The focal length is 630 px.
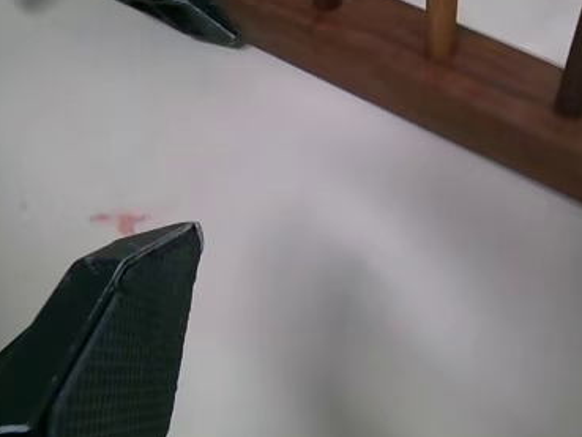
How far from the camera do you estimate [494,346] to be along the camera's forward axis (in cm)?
14.2

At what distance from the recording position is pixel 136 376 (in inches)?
3.03

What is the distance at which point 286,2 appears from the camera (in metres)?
0.19

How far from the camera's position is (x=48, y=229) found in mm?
185

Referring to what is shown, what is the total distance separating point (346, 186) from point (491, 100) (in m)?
0.05

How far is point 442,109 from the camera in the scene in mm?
170

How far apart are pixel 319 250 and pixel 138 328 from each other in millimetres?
91

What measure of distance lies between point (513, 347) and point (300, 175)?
75 millimetres

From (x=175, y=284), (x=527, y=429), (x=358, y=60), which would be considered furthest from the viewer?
(x=358, y=60)

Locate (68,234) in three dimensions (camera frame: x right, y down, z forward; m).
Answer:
(-0.062, 0.004, 0.183)

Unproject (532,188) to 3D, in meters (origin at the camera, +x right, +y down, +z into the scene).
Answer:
(0.066, -0.008, 0.163)

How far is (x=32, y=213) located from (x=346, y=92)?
10.0 cm

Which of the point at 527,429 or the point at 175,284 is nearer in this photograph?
the point at 175,284

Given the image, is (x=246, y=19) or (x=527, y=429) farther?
(x=246, y=19)

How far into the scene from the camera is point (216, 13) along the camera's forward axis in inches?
7.95

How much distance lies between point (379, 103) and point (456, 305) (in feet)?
0.22

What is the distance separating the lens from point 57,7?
231mm

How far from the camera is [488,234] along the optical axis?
159mm

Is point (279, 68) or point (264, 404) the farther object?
point (279, 68)

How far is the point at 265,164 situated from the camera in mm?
184

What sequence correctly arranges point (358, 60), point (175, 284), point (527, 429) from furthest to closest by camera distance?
point (358, 60), point (527, 429), point (175, 284)

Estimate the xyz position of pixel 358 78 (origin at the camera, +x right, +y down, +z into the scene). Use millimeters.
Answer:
(20, -42, 185)

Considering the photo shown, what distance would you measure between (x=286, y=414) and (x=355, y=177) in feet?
0.22
